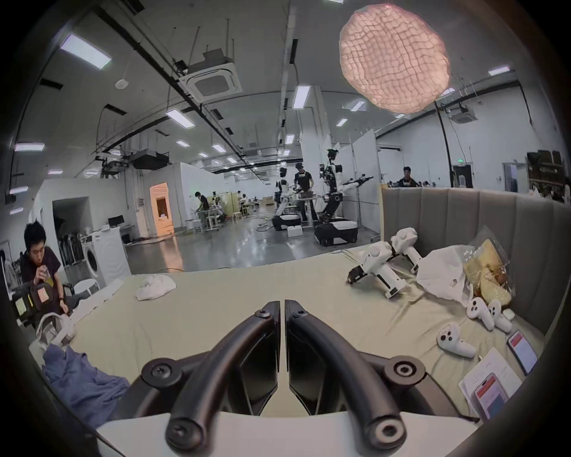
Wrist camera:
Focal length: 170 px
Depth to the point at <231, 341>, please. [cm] The point at <231, 341> has a depth from the camera of 6.0 cm.
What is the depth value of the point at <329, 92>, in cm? The point at <329, 92> sits 516.7 cm from the camera.
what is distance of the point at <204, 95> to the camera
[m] The camera sees the point at <204, 95> at a depth of 2.493 m.
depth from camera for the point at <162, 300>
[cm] Measured from the camera, the point at <162, 300> is 60.7 cm away.
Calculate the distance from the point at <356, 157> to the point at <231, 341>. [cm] Taking depth into account, the point at <356, 157> and the point at <231, 341> are 356.2 cm apart.
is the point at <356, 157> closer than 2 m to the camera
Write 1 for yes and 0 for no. 0
